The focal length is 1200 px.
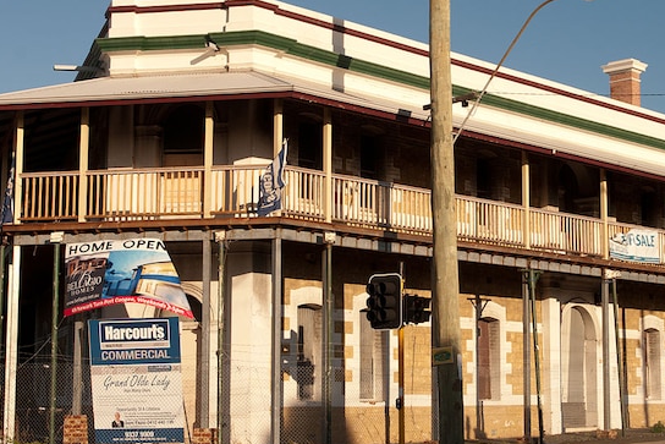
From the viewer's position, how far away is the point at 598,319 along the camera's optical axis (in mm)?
30321

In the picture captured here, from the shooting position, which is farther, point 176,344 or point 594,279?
point 594,279

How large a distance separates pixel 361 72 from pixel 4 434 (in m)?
10.5

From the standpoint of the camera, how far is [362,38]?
26.6m

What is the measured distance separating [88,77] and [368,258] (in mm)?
7930

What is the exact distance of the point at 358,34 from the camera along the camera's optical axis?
26.5 meters

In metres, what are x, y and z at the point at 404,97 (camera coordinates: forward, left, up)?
(26.90, -1.61, 2.81)

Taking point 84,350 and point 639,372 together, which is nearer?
point 84,350

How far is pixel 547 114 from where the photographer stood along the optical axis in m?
30.3

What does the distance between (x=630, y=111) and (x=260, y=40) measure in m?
13.8

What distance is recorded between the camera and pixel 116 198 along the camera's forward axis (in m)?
22.2

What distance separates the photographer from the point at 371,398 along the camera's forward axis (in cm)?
2461

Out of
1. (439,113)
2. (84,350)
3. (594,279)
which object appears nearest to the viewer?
(439,113)

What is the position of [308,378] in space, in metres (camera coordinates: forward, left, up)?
(23.71, 0.46, -3.08)

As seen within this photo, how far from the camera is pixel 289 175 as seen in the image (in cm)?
2193

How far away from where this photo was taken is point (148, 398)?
20873mm

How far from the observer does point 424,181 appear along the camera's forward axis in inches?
1055

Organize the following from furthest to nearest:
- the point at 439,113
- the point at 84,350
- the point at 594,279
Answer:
the point at 594,279 > the point at 84,350 > the point at 439,113

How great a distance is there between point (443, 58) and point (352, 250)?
18.8ft

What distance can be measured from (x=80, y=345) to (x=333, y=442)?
5.30m

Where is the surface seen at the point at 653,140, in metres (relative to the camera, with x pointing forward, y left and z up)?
(33.62, -9.12, 2.33)

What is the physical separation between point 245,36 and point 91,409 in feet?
25.6
